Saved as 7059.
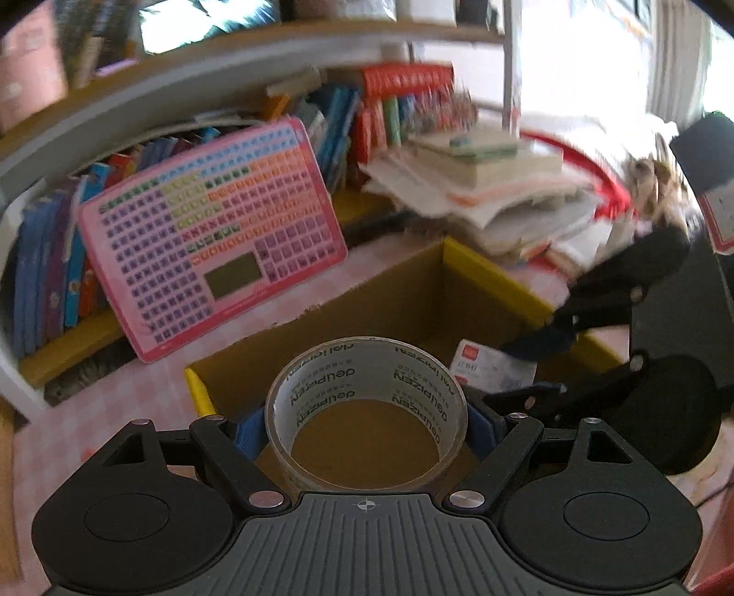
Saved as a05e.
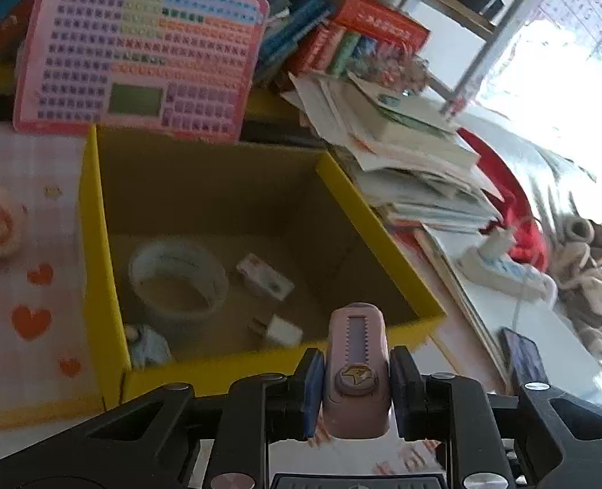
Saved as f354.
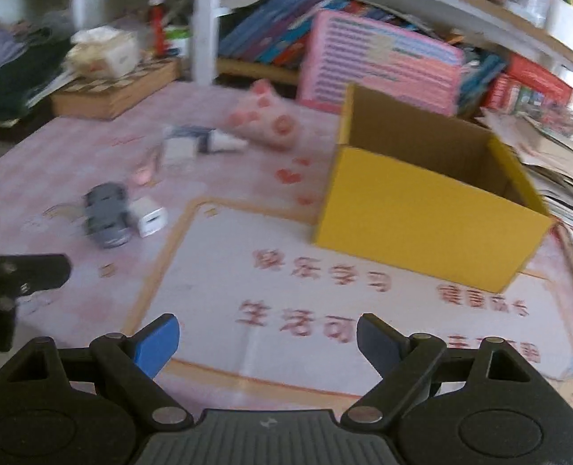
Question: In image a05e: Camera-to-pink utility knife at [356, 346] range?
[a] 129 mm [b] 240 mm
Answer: [a] 129 mm

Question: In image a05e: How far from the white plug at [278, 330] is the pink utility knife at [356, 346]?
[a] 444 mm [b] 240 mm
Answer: [b] 240 mm

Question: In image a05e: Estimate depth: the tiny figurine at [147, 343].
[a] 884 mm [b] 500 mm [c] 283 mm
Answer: [c] 283 mm

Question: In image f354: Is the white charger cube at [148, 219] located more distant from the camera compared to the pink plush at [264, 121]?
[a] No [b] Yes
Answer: [a] No

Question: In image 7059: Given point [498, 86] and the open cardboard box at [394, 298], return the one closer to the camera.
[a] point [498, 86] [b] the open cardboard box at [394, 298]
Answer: [b] the open cardboard box at [394, 298]

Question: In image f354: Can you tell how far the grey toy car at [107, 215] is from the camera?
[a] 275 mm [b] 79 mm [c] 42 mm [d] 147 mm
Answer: [a] 275 mm

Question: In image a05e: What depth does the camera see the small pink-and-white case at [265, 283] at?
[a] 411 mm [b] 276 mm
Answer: [a] 411 mm

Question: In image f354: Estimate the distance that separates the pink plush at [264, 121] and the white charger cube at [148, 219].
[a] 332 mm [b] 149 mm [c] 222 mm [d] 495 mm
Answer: [c] 222 mm

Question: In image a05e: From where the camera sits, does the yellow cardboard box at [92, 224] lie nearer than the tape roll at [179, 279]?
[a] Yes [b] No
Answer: [a] Yes

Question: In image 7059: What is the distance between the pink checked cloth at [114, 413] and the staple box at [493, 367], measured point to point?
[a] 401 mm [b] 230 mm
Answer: [a] 401 mm

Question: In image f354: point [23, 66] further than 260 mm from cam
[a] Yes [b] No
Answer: [a] Yes

